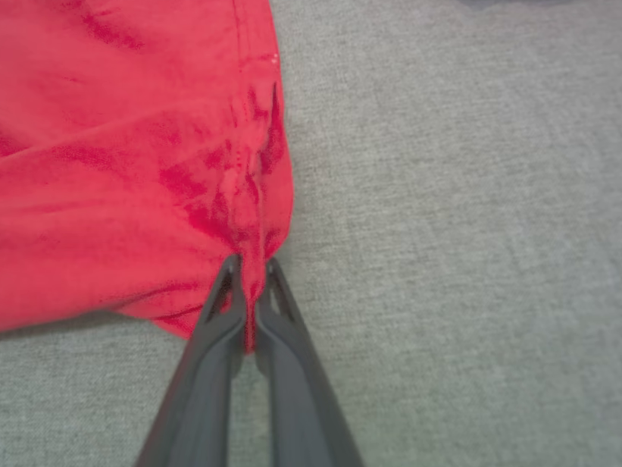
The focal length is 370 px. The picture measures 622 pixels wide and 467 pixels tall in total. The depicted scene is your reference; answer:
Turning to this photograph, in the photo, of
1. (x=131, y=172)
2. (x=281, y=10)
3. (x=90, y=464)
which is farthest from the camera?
(x=281, y=10)

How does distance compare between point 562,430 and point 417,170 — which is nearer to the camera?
point 562,430

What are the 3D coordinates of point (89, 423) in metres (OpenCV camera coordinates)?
(-0.063, 0.055, 0.097)

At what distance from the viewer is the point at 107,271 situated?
0.107m

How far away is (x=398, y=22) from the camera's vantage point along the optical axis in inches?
6.85

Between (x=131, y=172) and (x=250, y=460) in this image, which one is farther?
(x=131, y=172)

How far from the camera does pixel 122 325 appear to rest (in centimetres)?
11.0

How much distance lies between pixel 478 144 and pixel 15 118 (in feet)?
0.593

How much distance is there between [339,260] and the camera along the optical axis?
0.397 feet

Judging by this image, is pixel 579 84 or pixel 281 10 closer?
pixel 579 84

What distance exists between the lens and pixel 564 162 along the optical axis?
0.454 ft

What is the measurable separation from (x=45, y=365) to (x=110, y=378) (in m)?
0.024

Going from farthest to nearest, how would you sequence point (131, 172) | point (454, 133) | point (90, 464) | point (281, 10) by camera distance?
point (281, 10) → point (454, 133) → point (131, 172) → point (90, 464)

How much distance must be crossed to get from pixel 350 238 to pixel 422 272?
0.95 inches

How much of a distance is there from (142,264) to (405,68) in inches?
5.07

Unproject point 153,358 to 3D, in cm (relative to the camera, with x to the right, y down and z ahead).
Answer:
(-4.7, 3.8, 10.6)

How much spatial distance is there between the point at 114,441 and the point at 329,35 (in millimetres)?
177

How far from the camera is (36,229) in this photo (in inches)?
4.22

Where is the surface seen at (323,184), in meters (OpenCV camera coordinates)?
(0.004, -0.017, 0.134)

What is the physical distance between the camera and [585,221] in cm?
12.7

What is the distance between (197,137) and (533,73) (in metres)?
0.133

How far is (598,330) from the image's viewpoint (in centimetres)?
11.0

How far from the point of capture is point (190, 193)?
12.0 cm
